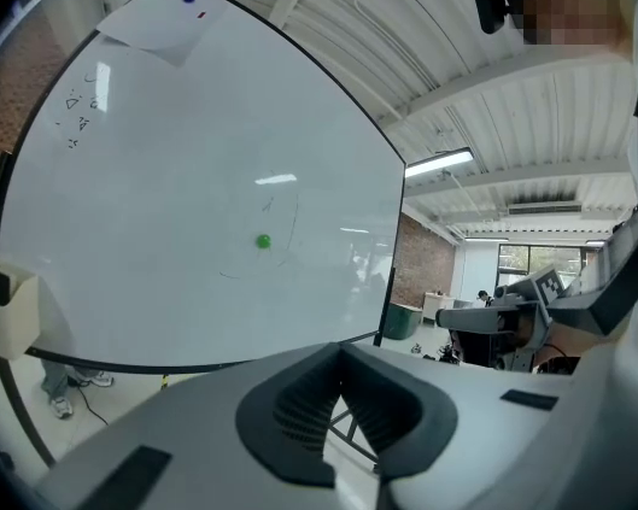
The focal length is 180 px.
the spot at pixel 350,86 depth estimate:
58 in.
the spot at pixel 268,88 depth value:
14 in.
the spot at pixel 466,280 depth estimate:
153 in.
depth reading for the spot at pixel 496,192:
89 in.
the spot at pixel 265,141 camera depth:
15 in.
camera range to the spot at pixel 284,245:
17 in.
